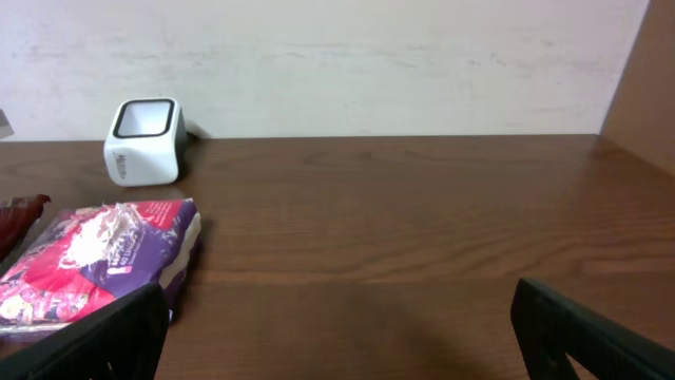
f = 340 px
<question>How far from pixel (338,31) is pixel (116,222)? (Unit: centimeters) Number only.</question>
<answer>40.2</answer>
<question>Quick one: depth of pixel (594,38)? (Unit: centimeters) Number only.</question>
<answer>54.3</answer>
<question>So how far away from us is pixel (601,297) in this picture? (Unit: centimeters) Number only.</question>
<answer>30.1</answer>
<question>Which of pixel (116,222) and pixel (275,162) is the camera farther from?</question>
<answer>pixel (275,162)</answer>
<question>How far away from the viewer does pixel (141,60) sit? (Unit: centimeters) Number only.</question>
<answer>52.5</answer>
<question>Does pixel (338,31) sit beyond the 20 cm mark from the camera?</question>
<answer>Yes.</answer>
